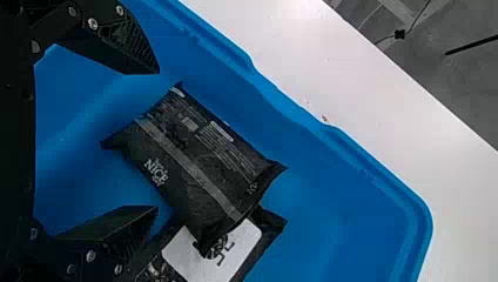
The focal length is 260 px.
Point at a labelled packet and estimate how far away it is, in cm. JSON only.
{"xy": [212, 175], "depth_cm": 19.6}
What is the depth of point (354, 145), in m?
0.205
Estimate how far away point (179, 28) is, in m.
0.195
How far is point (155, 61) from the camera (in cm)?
16.3
